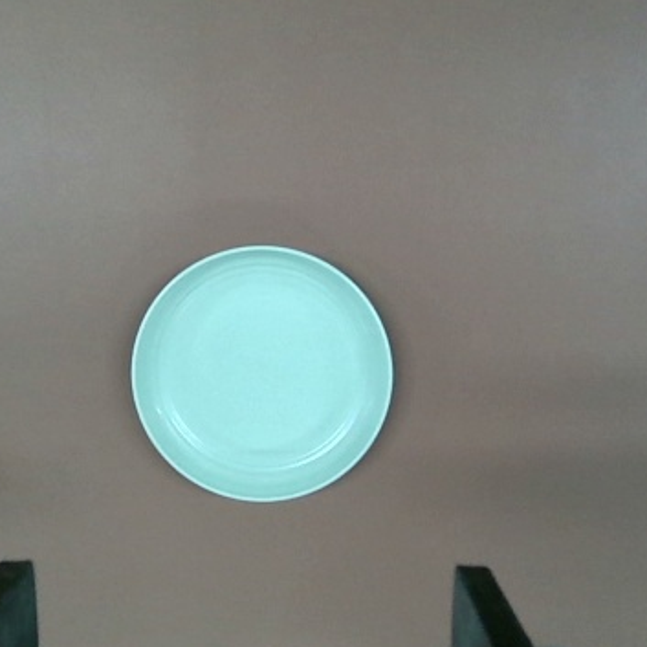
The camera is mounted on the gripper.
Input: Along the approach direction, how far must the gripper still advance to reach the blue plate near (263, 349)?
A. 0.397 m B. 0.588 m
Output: A
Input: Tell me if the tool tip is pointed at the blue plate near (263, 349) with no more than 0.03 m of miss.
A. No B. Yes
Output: B
